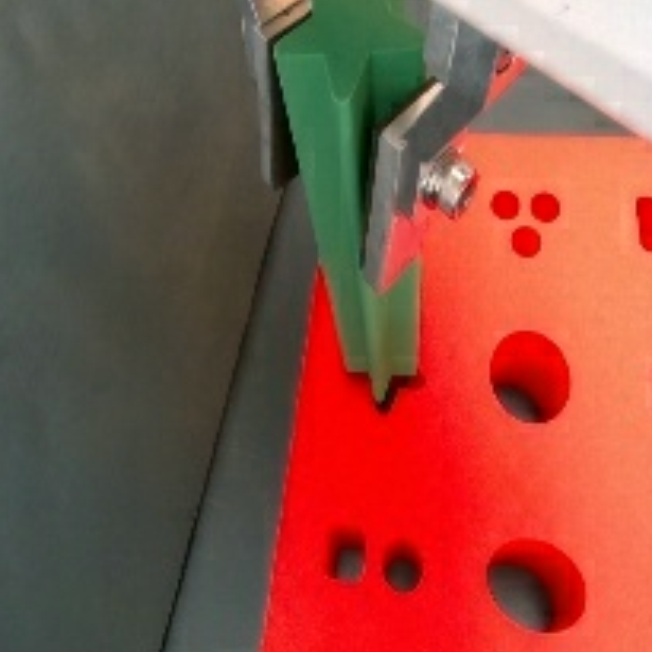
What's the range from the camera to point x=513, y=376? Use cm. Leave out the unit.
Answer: 26.8
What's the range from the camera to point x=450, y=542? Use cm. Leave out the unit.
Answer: 21.6
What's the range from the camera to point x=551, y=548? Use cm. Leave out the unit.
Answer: 21.3
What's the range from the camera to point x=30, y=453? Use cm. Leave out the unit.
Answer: 22.9
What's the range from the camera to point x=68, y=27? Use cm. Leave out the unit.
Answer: 26.7
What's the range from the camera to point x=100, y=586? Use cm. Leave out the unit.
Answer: 24.2
